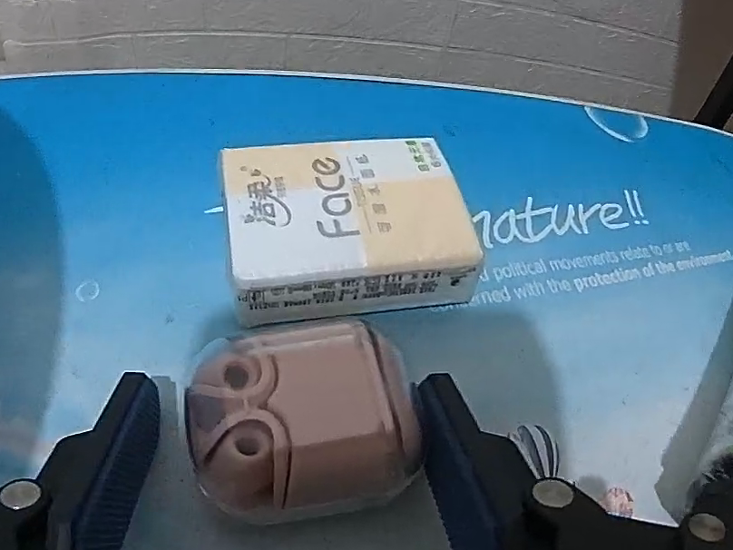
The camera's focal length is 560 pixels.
- What does the pink case at 300,422 measure across? Measure in millimetres. Leave out the unit.
= 44
- what is distance of the white box at 336,230 to the camera
Measure in millimetres. Leave out the unit.
= 135
- How far from the camera would you say the pink case at 300,422 is? Measure in millimetres. Leave out the unit.
= 100
